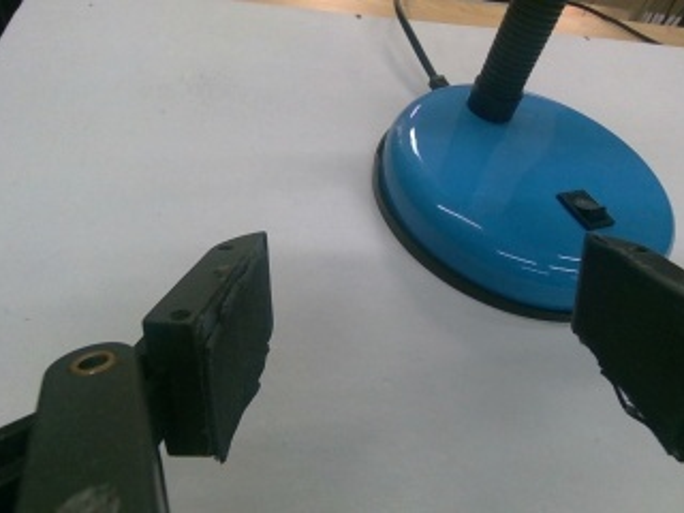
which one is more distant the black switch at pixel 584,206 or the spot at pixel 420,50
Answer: the spot at pixel 420,50
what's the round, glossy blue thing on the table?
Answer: It looks like the base of a desk lamp.
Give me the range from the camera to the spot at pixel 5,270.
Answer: about 16.0 cm
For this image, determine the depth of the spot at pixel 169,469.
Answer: about 12.5 cm
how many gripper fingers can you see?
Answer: Two gripper fingers are in view.
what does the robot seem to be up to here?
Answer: It seems to be reaching toward the blue lamp base with its gripper open, maybe to work the switch, but the exact task isn't clear.
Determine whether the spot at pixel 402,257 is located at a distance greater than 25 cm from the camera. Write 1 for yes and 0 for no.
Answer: 0
